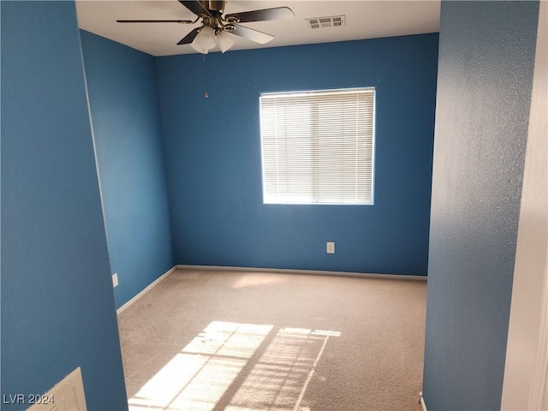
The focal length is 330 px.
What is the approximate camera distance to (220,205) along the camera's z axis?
401cm

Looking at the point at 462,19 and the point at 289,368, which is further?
the point at 289,368

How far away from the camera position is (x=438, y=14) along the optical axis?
8.71 feet

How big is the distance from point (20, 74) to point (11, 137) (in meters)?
0.12

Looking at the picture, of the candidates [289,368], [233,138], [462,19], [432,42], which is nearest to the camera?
[462,19]

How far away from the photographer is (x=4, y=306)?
1.93 ft

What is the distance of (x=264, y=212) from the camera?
3.93 meters

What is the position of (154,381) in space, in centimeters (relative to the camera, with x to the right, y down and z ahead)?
(-82, 120, 228)

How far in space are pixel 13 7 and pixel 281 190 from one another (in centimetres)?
334

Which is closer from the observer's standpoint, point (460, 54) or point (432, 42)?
point (460, 54)

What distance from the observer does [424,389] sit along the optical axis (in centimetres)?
196

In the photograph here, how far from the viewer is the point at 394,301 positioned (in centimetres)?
323

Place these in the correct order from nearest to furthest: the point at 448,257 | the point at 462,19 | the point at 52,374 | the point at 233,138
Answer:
the point at 52,374
the point at 462,19
the point at 448,257
the point at 233,138

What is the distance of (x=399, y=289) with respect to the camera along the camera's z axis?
11.4 feet

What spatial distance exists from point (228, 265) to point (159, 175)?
4.50 ft

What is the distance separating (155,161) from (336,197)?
2.11 m

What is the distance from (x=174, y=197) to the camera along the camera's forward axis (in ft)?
13.5

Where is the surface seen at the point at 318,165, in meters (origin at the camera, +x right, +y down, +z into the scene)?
(0.50, -0.44, 3.71)

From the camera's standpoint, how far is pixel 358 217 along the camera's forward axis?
3713 mm

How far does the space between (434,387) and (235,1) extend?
8.67 feet

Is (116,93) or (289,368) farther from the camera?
(116,93)

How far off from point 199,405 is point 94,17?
2.83 meters

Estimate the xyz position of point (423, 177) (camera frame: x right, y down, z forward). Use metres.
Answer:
(1.55, -0.29, 3.46)
